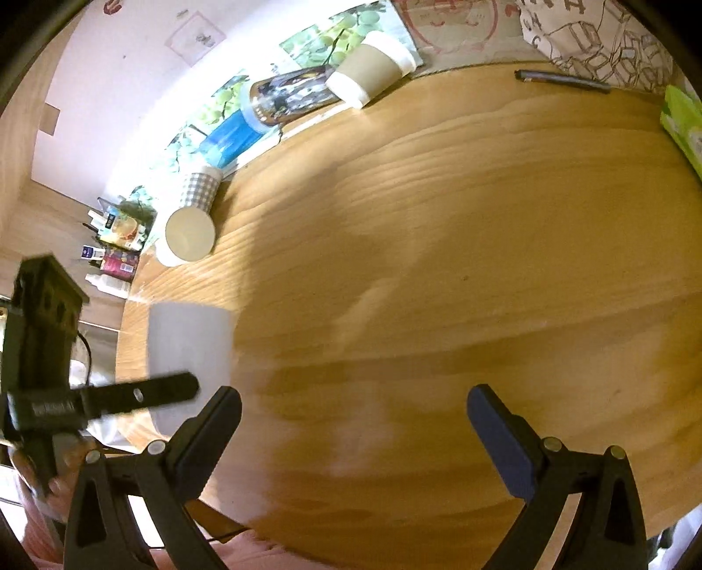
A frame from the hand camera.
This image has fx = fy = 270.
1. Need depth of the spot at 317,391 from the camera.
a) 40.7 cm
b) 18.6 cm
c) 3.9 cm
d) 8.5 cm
b) 18.6 cm
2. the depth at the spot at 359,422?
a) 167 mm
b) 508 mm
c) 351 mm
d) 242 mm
a) 167 mm
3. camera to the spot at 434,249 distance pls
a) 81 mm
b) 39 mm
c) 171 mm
c) 171 mm
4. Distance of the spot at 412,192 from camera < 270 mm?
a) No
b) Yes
b) Yes
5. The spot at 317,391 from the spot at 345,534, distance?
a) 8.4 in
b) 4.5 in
b) 4.5 in
